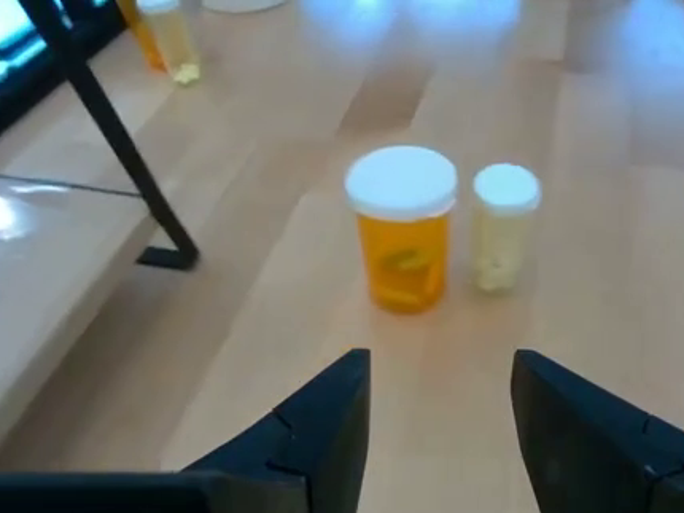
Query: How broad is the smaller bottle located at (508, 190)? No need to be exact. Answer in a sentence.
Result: The smaller bottle located at (508, 190) is roughly 1 inch across.
